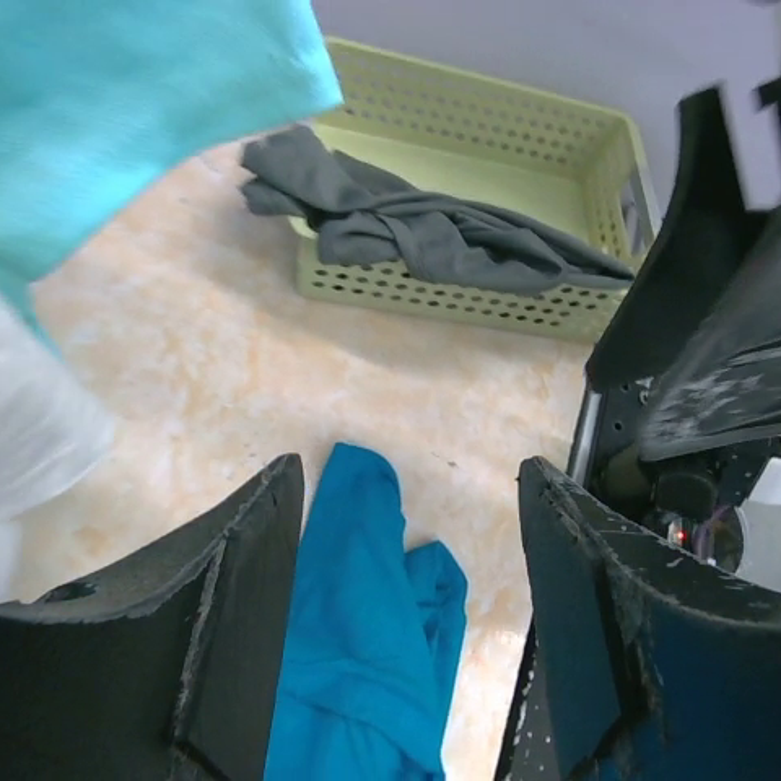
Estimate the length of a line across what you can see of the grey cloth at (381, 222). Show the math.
Physical size ~ 21.8 cm
Edge pixels: (245, 168), (550, 289)
Size in pixels = sqrt((550 - 245)**2 + (289 - 168)**2) = 328 px
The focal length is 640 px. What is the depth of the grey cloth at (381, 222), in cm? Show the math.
Distance from the camera = focal length * physical size / size in pixels = 640 * 21.8 / 328 = 42.5 cm
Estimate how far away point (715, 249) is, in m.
0.243
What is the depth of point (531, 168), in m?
0.623
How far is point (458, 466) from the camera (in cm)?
46.7
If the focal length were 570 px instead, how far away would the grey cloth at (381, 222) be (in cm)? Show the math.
Distance from the camera = focal length * physical size / size in pixels = 570 * 21.8 / 328 = 37.9 cm
